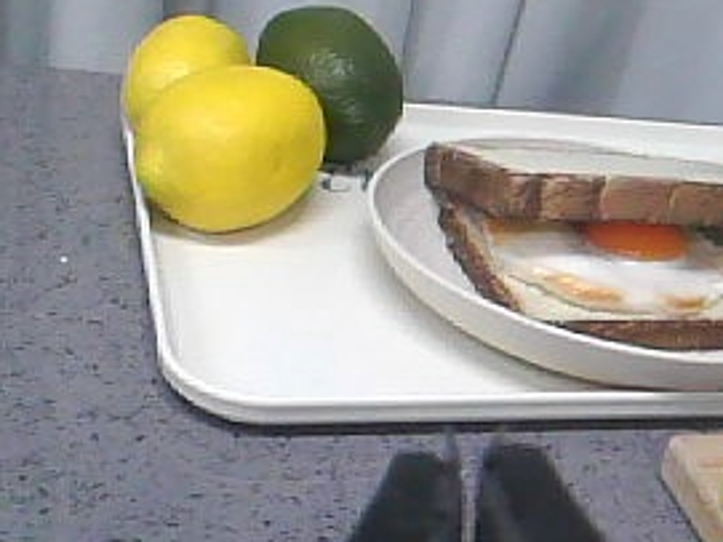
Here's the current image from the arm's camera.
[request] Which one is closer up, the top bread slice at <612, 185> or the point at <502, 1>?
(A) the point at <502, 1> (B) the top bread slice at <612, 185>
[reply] (B) the top bread slice at <612, 185>
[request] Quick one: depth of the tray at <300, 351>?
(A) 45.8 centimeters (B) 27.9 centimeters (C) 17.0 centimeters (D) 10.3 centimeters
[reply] (A) 45.8 centimeters
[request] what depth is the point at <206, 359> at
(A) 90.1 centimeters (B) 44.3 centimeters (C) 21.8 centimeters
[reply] (B) 44.3 centimeters
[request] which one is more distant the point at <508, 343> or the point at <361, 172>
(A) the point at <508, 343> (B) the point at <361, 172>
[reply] (B) the point at <361, 172>
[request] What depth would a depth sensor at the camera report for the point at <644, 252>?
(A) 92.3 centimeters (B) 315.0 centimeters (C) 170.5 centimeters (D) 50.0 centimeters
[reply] (D) 50.0 centimeters
